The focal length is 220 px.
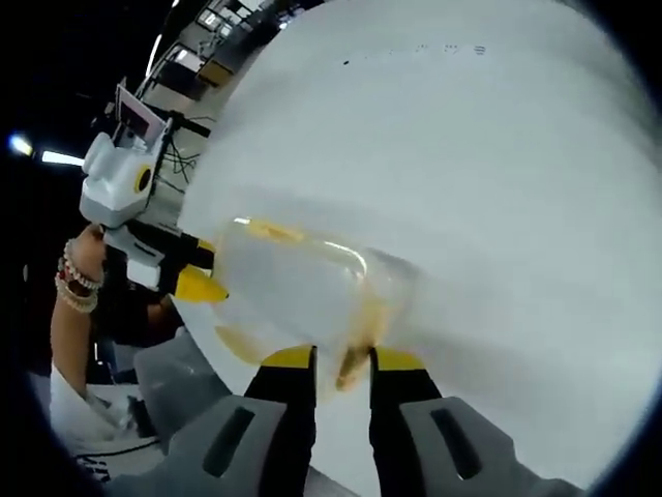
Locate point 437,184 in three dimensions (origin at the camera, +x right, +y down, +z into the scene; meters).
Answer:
(0.084, -0.058, 0.172)

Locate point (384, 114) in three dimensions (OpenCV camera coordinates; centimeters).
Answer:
(5.0, -15.4, 20.9)

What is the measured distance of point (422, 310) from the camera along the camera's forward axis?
165 millimetres

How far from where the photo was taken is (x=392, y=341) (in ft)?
0.568

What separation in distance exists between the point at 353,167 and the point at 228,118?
1.606 ft

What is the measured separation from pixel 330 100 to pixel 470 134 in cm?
19.8

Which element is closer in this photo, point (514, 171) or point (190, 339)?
point (514, 171)

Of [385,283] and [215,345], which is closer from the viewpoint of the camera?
[385,283]

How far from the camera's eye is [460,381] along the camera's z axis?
0.136 metres

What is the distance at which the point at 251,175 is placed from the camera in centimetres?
32.3

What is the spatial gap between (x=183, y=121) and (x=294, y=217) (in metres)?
0.758

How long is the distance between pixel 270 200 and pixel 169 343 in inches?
16.50

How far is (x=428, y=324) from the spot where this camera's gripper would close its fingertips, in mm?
68

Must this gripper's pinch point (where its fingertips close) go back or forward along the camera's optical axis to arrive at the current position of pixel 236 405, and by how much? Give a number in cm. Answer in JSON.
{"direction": "back", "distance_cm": 7.6}

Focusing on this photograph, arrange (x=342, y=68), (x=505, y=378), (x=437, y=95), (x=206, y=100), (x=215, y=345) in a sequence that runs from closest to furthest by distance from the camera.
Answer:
(x=505, y=378) → (x=437, y=95) → (x=342, y=68) → (x=215, y=345) → (x=206, y=100)

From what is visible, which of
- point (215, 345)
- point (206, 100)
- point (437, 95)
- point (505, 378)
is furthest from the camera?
point (206, 100)

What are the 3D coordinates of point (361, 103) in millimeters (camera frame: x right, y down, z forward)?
(27, -186, 228)

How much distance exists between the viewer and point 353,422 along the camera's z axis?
176 millimetres

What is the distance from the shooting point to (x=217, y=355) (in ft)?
1.042

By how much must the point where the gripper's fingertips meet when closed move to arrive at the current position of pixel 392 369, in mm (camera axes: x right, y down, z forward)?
(11, -6, -46)

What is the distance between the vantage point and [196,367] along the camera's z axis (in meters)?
0.344

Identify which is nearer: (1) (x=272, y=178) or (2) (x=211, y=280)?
(2) (x=211, y=280)

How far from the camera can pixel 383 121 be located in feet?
0.684

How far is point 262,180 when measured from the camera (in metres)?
0.303

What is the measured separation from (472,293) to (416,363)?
9.4 centimetres

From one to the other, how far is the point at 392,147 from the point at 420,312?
15.8 cm

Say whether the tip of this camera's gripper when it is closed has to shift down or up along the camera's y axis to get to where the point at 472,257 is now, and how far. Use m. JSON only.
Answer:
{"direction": "up", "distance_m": 0.051}
